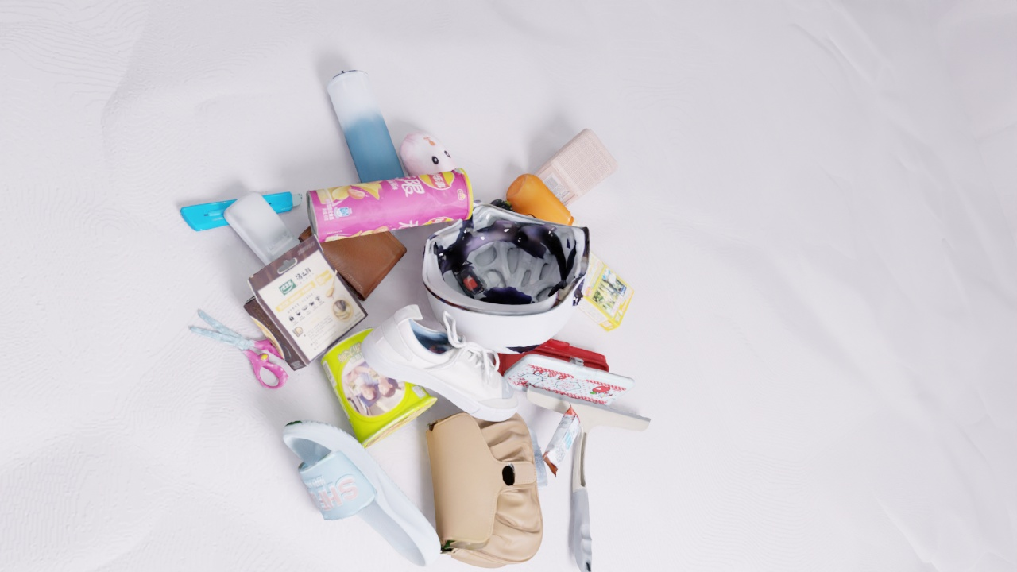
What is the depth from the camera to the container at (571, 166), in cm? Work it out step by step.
Opposite edges: (550, 190), (604, 145)
Real size across the line of sight: about 11.9 cm
Apparent size = sqrt((604 - 550)^2 + (190 - 145)^2) = 70 px
Focal length: about 730 px
Depth = focal length * real size / apparent size = 730 * 11.9 / 70 = 124.1 cm
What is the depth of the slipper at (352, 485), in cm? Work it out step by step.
Opposite edges: (293, 421), (422, 566)
Real size across the line of sight: about 22.5 cm
Apparent size = sqrt((422 - 293)^2 + (566 - 421)^2) = 194 px
Depth = focal length * real size / apparent size = 730 * 22.5 / 194 = 84.7 cm
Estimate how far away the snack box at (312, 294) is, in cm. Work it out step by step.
Opposite edges: (270, 262), (331, 346)
Real size across the line of sight: about 12.8 cm
Apparent size = sqrt((331 - 270)^2 + (346 - 262)^2) = 104 px
Depth = focal length * real size / apparent size = 730 * 12.8 / 104 = 89.8 cm
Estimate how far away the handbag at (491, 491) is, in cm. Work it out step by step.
Opposite edges: (484, 421), (484, 567)
Real size across the line of sight: about 19.0 cm
Apparent size = 567 - 421 = 146 px
Depth = focal length * real size / apparent size = 730 * 19.0 / 146 = 95.0 cm
